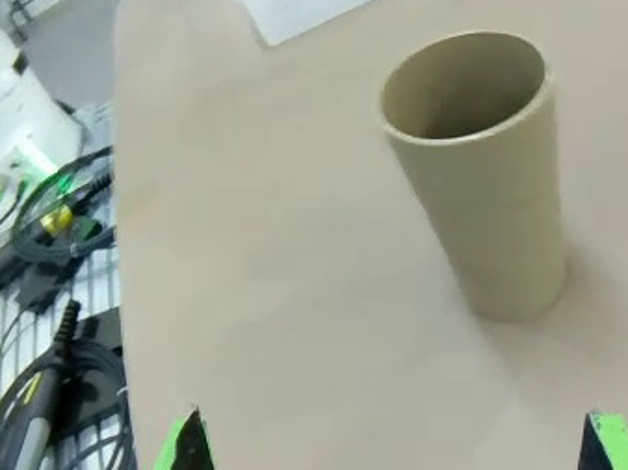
Width-wise, the cup at (482,195) comes in at 70 millimetres.
In camera coordinates, the cup at (482,195) has a depth of 313 millimetres.
